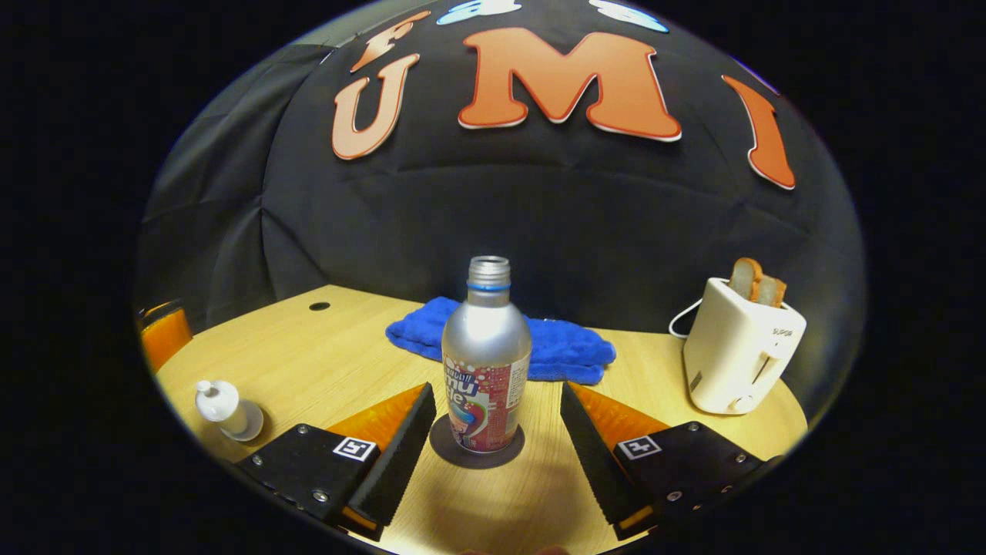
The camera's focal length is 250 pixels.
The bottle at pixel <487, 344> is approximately 5.1 cm in width.
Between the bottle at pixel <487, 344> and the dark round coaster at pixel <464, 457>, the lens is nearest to the bottle.
